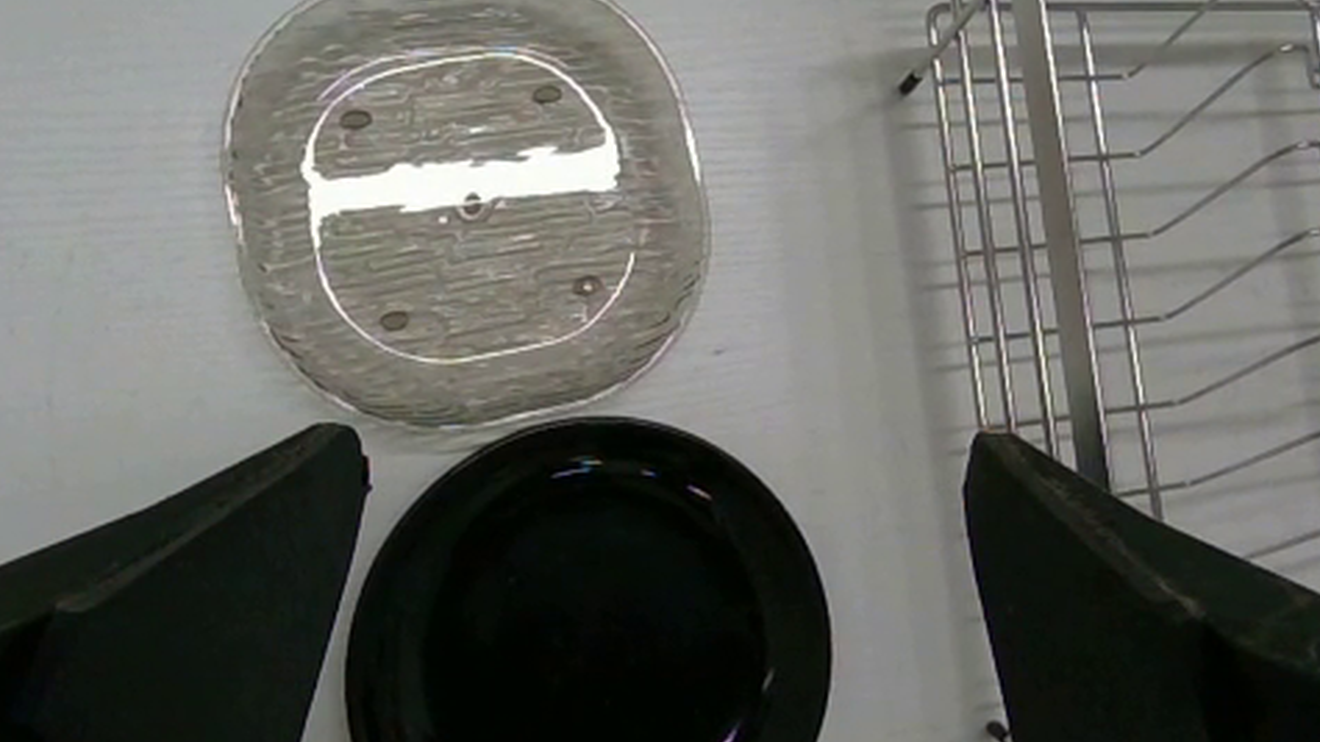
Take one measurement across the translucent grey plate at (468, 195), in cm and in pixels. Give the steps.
Physical size ≈ 14.9 cm
Opposite edges: (237, 236), (694, 153)
Size in pixels = √((694 − 237)² + (236 − 153)²) = 464 px
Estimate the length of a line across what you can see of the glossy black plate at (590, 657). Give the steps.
Physical size ≈ 14.9 cm
Opposite edges: (348, 668), (829, 668)
Size in pixels = 829 − 348 = 481 px
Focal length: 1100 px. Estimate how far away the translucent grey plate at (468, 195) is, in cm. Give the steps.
Depth = focal length × physical size ÷ size in pixels = 1100 × 14.9 ÷ 464 = 35.3 cm
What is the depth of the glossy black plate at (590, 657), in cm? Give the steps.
Depth = focal length × physical size ÷ size in pixels = 1100 × 14.9 ÷ 481 = 34.1 cm
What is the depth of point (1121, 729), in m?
0.094
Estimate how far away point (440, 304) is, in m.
0.347
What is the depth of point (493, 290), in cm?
35.1
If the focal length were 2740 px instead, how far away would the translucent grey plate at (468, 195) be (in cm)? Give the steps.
Depth = focal length × physical size ÷ size in pixels = 2740 × 14.9 ÷ 464 = 88.0 cm
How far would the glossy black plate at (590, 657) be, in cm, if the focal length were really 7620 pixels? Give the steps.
Depth = focal length × physical size ÷ size in pixels = 7620 × 14.9 ÷ 481 = 236.0 cm
